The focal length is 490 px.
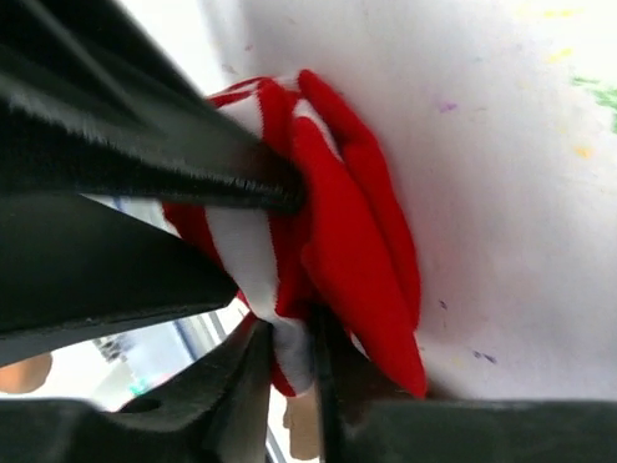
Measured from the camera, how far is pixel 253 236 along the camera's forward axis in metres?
0.12

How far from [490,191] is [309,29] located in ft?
0.18

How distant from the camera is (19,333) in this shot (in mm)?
88

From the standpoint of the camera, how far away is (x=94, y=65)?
83 millimetres

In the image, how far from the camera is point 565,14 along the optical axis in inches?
2.85

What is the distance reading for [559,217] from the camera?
0.09 m

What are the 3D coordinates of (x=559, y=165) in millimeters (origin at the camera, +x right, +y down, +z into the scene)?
(43, -11, 83)

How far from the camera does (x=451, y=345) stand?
128 millimetres

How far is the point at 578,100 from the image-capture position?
0.250ft

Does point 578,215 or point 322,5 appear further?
point 322,5

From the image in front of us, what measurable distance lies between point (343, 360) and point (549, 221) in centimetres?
4.7

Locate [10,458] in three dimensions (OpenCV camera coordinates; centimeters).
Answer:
(-2.0, 1.5, 3.1)

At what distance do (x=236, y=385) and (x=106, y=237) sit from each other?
2.06 inches

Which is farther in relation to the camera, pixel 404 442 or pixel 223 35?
pixel 223 35

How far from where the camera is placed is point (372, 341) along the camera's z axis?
110 mm

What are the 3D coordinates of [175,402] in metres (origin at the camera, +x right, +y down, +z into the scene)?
(-0.020, 0.026, 0.074)

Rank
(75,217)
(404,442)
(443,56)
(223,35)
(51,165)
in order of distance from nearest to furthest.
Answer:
1. (404,442)
2. (51,165)
3. (443,56)
4. (75,217)
5. (223,35)

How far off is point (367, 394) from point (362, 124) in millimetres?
62

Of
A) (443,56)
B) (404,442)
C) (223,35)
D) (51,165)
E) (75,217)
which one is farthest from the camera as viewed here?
(223,35)

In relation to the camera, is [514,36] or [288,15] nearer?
[514,36]

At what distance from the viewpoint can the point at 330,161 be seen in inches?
4.12

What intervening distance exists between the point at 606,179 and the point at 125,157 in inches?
2.99

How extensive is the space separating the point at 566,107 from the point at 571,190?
0.047 feet
